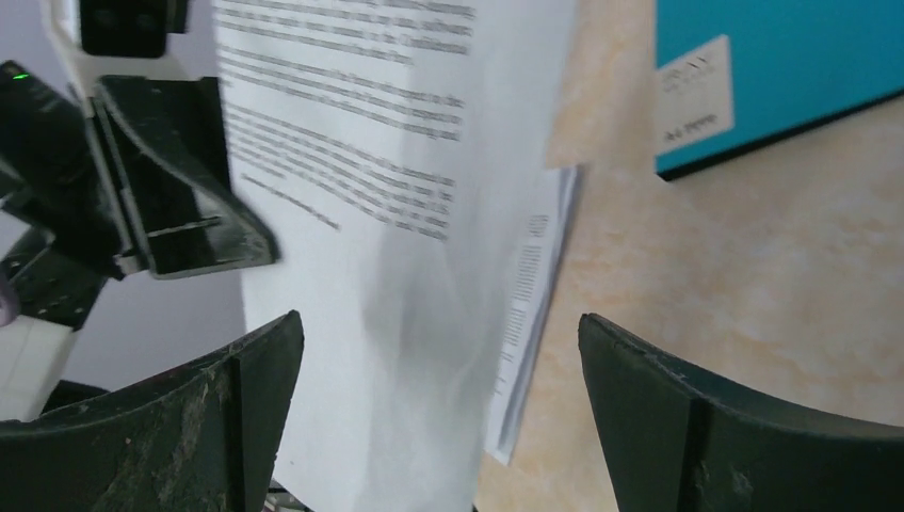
Question: I'm aiming for the paper near 364,213: left or right from here?
Answer: left

